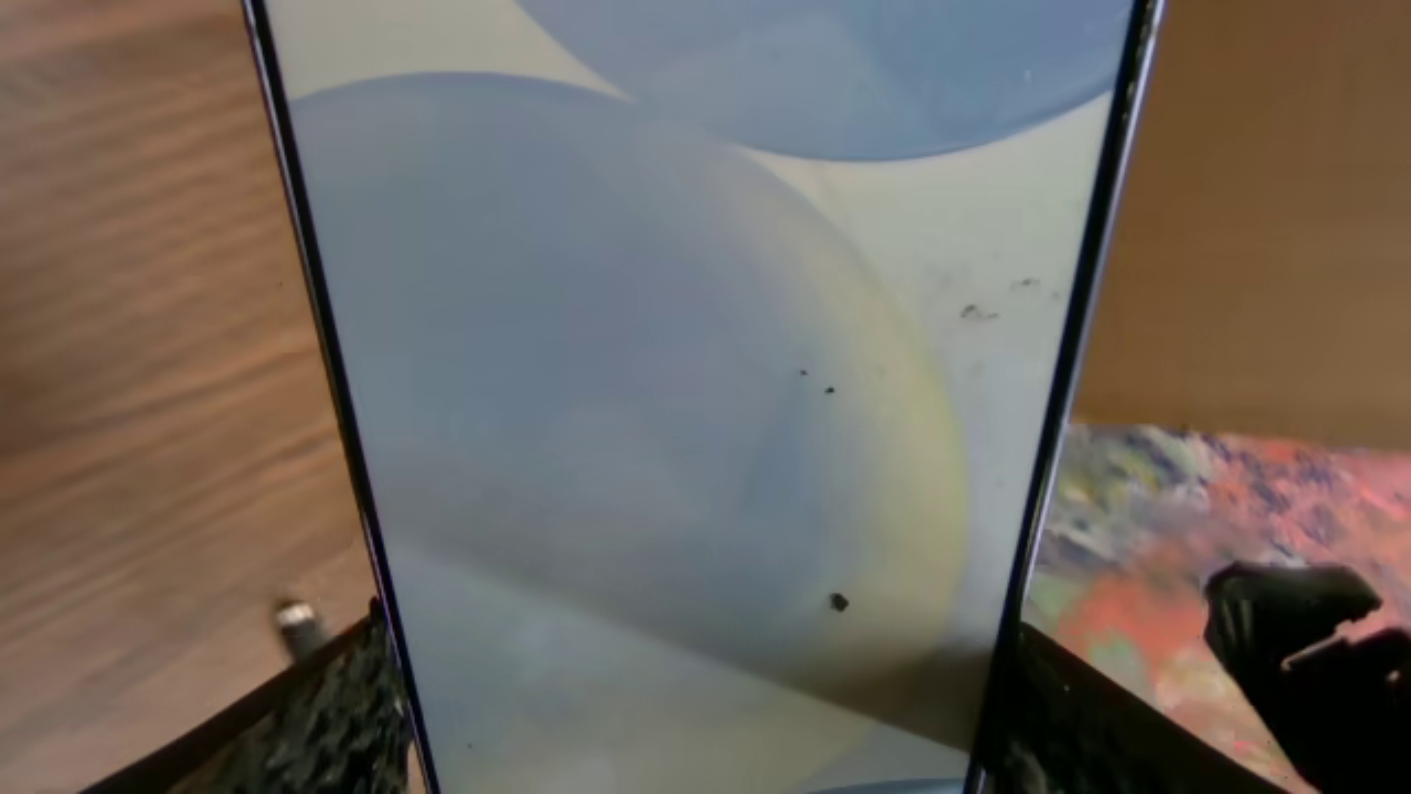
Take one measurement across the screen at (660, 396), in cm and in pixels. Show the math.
True size: about 7.6 cm
Endpoints: (334, 396), (1072, 396)
Size in pixels = 1072 - 334 = 738 px
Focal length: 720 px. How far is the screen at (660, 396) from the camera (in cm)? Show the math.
Depth = focal length * true size / size in pixels = 720 * 7.6 / 738 = 7.4 cm
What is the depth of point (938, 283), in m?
0.068
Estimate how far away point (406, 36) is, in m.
0.061
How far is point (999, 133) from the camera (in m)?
0.063
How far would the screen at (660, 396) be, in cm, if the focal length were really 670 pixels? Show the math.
Depth = focal length * true size / size in pixels = 670 * 7.6 / 738 = 6.9 cm
